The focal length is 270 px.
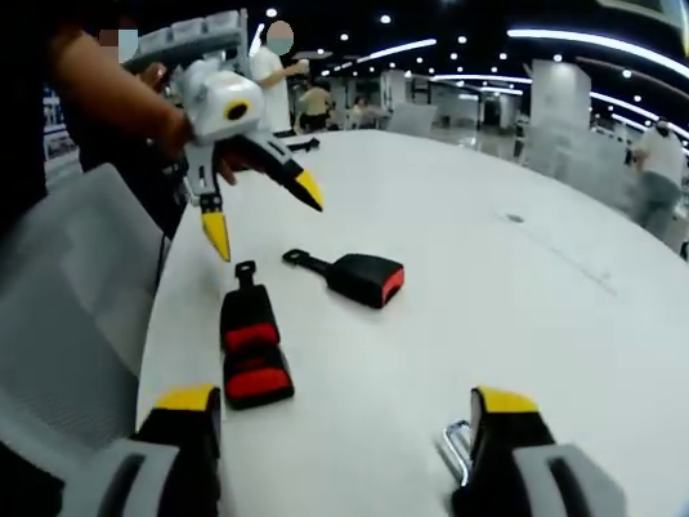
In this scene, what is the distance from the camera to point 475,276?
30.3cm

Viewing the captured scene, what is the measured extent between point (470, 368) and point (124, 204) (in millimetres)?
511

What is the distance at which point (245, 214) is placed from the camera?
1.608ft

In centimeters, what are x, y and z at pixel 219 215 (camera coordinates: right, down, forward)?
(-13.1, -4.6, 26.3)

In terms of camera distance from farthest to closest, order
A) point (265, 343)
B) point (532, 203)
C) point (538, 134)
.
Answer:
point (538, 134) > point (532, 203) > point (265, 343)

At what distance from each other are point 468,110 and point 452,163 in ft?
18.77

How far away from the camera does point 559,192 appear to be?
2.152ft

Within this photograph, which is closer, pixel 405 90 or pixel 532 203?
pixel 532 203

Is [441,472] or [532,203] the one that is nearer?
[441,472]

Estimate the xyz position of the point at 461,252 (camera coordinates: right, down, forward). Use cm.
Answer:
(16.2, -1.0, 35.2)

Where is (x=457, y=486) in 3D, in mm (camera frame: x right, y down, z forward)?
(74, 143, 115)

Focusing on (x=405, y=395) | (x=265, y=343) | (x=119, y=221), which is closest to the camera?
(x=405, y=395)

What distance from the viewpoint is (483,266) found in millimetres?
321

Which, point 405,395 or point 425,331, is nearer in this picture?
point 405,395

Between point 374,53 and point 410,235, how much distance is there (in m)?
6.76

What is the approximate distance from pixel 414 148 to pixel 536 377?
3.456ft

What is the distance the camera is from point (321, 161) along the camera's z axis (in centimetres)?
85.6

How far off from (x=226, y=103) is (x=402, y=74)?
22.141 ft

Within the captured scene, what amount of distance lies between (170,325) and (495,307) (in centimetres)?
35.0

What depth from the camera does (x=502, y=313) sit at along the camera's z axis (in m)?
0.25

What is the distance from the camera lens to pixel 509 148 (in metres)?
4.34

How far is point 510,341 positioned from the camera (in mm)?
215

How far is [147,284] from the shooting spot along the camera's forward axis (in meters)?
0.32
